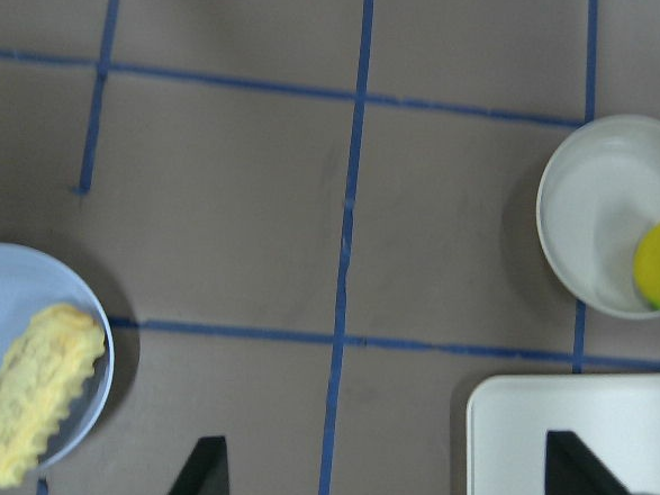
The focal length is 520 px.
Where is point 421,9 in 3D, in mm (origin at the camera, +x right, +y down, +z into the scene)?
(93, -242, 527)

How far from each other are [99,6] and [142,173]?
168mm

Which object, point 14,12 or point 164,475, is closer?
point 164,475

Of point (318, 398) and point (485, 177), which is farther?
point (485, 177)

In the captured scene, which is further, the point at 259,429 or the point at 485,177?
the point at 485,177

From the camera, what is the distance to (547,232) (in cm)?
50.3

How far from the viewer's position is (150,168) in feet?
1.613

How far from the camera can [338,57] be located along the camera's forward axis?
516 millimetres

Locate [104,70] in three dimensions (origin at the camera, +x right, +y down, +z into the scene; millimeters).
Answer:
(-212, -167, 497)

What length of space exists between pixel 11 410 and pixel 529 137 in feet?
1.721

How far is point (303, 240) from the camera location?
0.495 metres

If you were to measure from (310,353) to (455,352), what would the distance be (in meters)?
0.139

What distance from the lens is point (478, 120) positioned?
0.519 meters

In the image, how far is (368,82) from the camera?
0.515 m

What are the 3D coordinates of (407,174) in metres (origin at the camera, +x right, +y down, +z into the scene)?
(0.076, -0.071, 0.508)

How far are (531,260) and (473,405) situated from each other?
0.501 ft

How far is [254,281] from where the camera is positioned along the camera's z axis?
48.8 cm

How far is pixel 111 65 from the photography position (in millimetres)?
498

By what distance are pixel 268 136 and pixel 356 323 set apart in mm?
198

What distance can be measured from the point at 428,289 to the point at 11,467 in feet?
1.235

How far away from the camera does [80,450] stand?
0.463 meters
